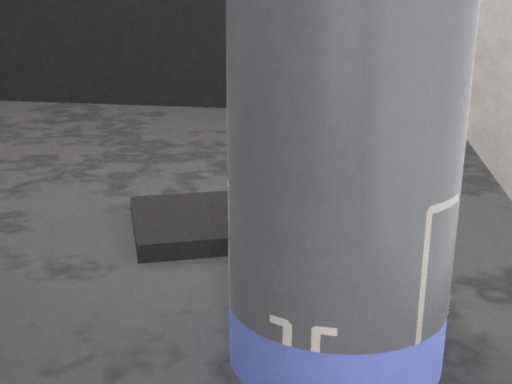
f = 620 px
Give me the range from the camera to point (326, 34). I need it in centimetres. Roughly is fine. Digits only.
11

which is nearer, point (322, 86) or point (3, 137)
point (322, 86)

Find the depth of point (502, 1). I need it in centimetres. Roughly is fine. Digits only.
258

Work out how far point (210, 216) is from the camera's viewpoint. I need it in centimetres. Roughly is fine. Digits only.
23

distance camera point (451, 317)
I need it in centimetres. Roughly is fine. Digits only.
17

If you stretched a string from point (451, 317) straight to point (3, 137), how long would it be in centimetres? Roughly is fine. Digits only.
32

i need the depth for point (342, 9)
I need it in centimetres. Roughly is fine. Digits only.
10

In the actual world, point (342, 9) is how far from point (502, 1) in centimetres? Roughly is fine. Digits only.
278

